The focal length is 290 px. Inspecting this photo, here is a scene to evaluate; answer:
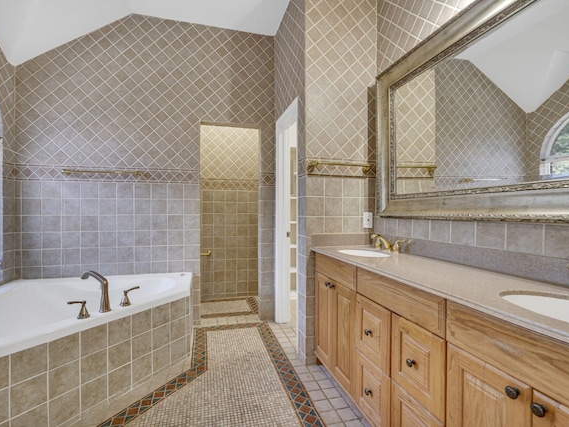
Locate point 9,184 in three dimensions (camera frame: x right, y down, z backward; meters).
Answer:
(-2.28, -0.24, -2.35)

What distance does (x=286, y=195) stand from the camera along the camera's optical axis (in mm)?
2866

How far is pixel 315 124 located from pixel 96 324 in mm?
1885

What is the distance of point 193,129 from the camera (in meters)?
2.81

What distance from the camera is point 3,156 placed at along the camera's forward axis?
226 centimetres

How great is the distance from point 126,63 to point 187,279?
6.79ft

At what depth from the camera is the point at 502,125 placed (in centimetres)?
132

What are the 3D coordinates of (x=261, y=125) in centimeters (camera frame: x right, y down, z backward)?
(-24, -90, -297)

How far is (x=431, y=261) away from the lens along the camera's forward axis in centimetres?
159

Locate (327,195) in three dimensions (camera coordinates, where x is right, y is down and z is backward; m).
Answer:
(0.31, -0.13, -2.12)

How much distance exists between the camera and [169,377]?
1978mm

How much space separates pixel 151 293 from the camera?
2.54 m

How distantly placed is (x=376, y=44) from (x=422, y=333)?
2.06 meters

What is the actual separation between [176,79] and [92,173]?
1177 millimetres

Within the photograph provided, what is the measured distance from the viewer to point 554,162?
1135 millimetres

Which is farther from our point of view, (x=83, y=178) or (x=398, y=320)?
(x=83, y=178)

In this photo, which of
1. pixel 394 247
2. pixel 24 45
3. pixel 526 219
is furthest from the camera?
pixel 24 45

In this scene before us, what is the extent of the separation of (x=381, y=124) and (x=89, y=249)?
8.80 ft

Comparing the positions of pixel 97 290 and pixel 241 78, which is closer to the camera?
pixel 97 290

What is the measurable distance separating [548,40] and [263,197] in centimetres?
227

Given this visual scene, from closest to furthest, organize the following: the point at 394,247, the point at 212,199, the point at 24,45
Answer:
1. the point at 394,247
2. the point at 24,45
3. the point at 212,199

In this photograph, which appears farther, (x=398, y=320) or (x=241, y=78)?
(x=241, y=78)

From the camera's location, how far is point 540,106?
1.19 meters
